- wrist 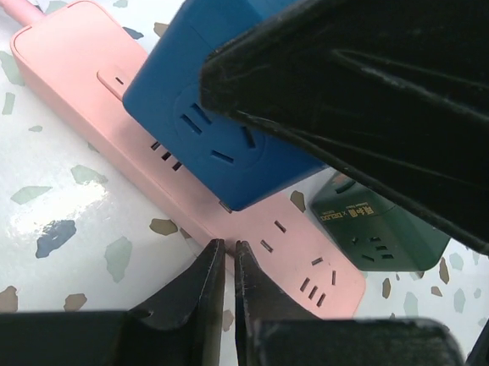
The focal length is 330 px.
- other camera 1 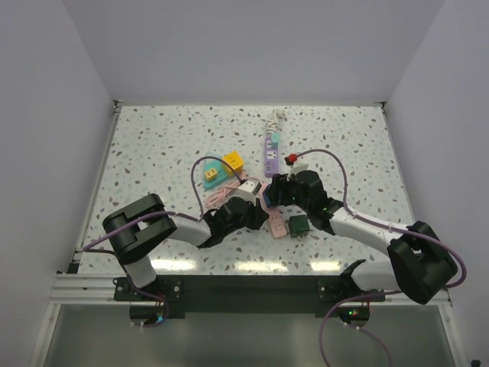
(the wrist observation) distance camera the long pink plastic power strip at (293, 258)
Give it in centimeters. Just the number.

16.4

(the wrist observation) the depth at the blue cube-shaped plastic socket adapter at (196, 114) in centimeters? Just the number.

9.9

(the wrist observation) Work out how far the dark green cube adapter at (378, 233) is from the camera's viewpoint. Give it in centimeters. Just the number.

17.5

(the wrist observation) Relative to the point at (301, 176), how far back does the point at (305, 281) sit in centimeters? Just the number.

6.5

